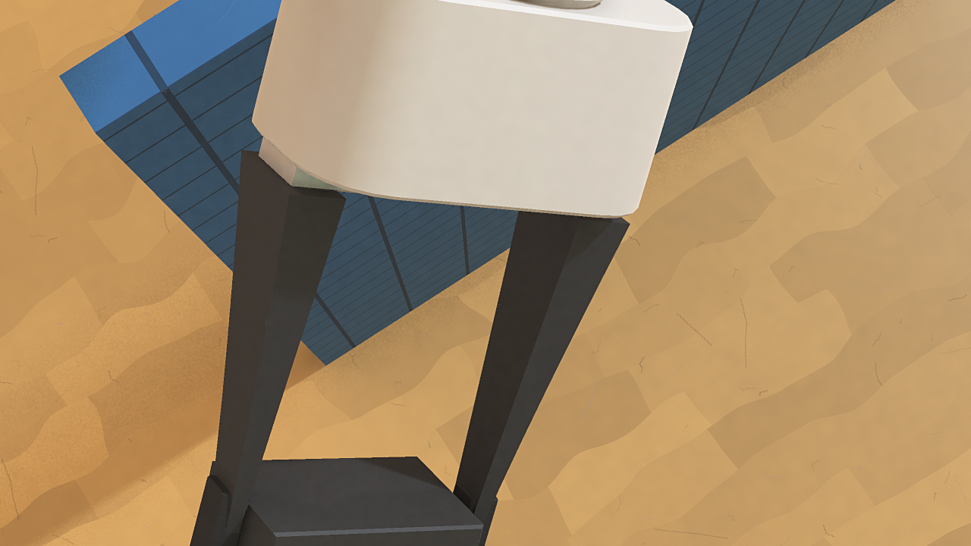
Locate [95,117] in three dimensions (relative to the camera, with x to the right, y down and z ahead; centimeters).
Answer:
(-11.1, -4.5, 76.2)

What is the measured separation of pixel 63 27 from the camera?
1.850m

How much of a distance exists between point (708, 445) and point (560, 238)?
3.764 ft

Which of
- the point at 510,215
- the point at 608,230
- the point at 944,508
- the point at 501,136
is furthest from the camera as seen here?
the point at 944,508

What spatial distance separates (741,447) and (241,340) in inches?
46.54

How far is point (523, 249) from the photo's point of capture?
2.308ft

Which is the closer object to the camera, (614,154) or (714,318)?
(614,154)

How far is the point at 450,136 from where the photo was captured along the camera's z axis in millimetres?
633

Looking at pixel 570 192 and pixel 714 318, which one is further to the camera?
pixel 714 318

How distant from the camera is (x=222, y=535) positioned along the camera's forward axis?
0.680m

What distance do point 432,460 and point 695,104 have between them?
31.8 cm

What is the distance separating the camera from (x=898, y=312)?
1829 mm

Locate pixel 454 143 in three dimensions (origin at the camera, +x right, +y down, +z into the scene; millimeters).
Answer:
(-7, -31, 635)

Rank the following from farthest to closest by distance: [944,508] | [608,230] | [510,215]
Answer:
[944,508], [510,215], [608,230]

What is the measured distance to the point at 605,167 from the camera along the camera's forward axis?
65.9cm

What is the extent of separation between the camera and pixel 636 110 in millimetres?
657

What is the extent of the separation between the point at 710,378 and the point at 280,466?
3.736ft

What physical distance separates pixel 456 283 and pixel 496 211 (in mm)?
265

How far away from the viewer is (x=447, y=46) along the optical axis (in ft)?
2.043

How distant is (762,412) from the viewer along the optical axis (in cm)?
182.3

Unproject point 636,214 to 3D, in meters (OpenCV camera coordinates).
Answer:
(0.104, -0.040, 1.836)

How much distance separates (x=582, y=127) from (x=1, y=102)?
1249 mm

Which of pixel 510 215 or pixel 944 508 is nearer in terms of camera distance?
pixel 510 215
